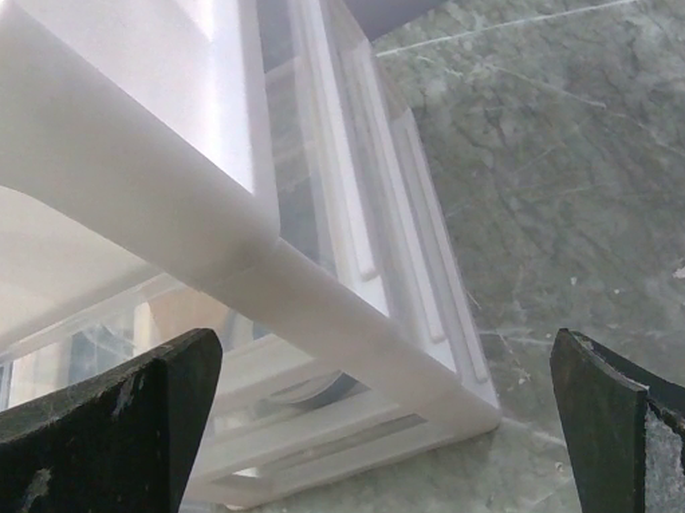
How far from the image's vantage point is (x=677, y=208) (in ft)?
0.95

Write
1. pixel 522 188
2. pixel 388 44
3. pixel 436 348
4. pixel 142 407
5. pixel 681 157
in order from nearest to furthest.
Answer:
1. pixel 142 407
2. pixel 436 348
3. pixel 681 157
4. pixel 522 188
5. pixel 388 44

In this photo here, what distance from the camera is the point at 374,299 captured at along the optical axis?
0.613 feet

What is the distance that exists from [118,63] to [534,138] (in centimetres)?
28.5

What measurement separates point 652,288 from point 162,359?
248 mm

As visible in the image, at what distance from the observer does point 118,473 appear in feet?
0.33

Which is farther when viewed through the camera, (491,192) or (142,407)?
(491,192)

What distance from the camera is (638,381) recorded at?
0.10 m

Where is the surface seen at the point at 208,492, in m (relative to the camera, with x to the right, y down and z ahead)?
(-0.067, 0.120, 0.302)

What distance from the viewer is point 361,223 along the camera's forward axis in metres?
0.20

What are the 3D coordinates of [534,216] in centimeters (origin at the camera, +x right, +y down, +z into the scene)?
(11.2, -2.3, 32.9)

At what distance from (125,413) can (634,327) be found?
0.25 meters

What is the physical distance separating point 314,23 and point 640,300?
20.6cm

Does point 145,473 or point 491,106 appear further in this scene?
point 491,106

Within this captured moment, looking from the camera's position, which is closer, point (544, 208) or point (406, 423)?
point (406, 423)

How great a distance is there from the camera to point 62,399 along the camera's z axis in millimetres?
100

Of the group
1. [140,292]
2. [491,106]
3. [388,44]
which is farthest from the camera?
[388,44]

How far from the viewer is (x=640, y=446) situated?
8.8cm

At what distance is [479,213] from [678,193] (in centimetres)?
11.1

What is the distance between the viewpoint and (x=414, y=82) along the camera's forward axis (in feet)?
1.40

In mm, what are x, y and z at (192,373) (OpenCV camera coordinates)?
(-33, 26, 135)

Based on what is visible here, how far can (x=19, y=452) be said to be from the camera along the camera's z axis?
78 mm

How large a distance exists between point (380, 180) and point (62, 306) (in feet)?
0.48
